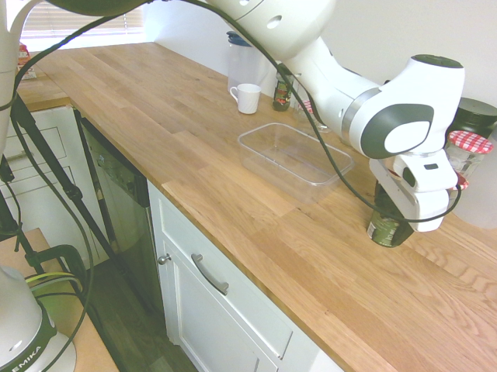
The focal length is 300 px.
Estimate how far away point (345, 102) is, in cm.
44.2
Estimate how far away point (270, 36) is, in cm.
28.4
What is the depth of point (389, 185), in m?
0.570
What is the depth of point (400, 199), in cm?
53.6
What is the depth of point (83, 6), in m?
0.184
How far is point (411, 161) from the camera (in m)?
0.475
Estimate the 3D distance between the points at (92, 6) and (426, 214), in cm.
49.3
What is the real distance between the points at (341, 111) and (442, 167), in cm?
18.0
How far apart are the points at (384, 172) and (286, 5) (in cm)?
41.6
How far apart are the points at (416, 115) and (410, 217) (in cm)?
19.3
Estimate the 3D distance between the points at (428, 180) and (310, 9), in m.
0.319
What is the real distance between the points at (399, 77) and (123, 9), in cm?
36.4
